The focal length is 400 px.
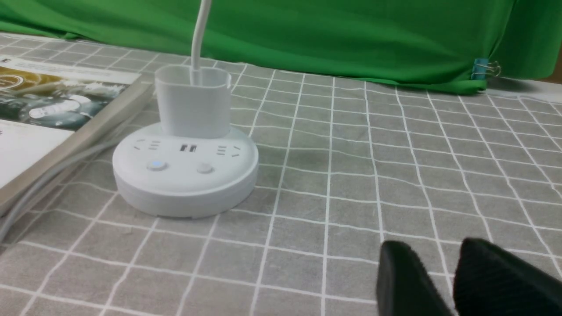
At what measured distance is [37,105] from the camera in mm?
407

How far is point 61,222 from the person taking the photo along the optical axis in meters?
0.33

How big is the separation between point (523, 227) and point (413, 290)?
0.35 meters

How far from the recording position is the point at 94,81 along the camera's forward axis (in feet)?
1.50

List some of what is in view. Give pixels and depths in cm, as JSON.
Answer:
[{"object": "desk lamp", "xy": [184, 175], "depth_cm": 34.6}, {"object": "grey coffee tablecloth", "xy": [394, 153], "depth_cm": 46.6}]

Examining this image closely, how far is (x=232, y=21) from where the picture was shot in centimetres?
63.8

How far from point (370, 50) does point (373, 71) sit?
0.03 metres

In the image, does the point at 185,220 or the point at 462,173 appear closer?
the point at 185,220

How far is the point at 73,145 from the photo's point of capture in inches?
14.74

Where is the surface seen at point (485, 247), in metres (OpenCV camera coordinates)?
(0.057, 0.024, 0.111)

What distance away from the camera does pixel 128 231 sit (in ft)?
1.06

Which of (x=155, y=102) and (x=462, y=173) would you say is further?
(x=155, y=102)

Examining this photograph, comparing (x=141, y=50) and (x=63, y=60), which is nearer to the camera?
(x=63, y=60)

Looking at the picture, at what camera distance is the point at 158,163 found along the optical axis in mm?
353

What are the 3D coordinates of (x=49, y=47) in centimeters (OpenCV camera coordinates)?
(-35.6, -17.7, 61.5)

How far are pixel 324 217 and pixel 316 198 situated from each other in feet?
0.09

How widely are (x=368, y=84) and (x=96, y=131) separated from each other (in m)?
0.41

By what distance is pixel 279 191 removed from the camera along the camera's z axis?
387 millimetres
